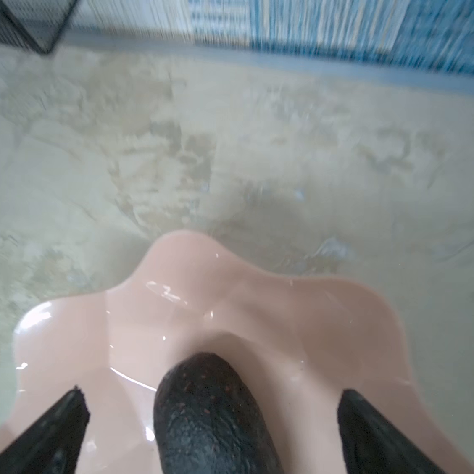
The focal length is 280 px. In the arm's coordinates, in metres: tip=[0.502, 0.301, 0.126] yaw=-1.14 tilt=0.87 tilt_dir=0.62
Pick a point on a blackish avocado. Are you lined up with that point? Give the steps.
Blackish avocado: pixel (220, 463)
Where the gripper would land if it went straight down: (231, 397)
Offset right in the picture: about -0.005 m
Offset up in the picture: about -0.026 m
Picture right, in the arm's axes = (cos(yaw), sin(yaw)) = (cos(-1.14), sin(-1.14)) = (0.418, -0.909)
Picture up, in the arm's axes = (-sin(yaw), cos(yaw)) = (0.909, 0.418)
Move = offset right * picture right + offset up * picture up = -0.005 * (0.418, -0.909) + (-0.026) * (0.909, 0.418) = (-0.026, -0.006) m
Goal = tip + move = (0.502, 0.301) + (-0.026, -0.006) = (0.476, 0.295) m
Length of the move = sqrt((-0.026)^2 + (-0.006)^2) = 0.027 m
Lined up (within 0.02 m)? 0.027 >= 0.02, so no
